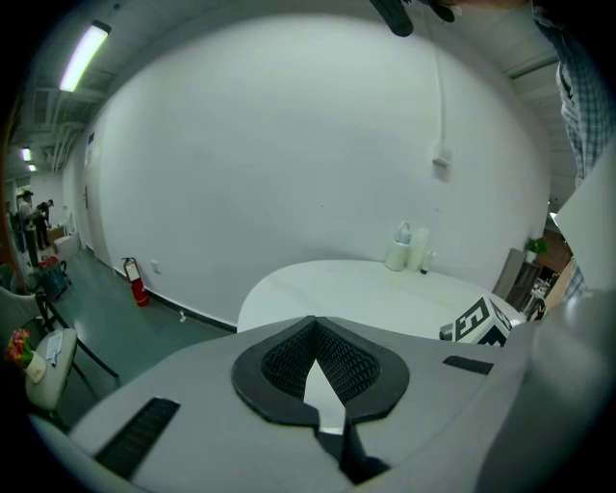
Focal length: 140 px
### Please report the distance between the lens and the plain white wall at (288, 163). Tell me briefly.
It's about 0.564 m away.

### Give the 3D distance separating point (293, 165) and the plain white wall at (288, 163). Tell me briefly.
I'd say 0.023 m.

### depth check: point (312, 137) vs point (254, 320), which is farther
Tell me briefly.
Point (312, 137) is further away.

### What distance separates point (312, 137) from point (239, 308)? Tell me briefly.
1.021 m or so.

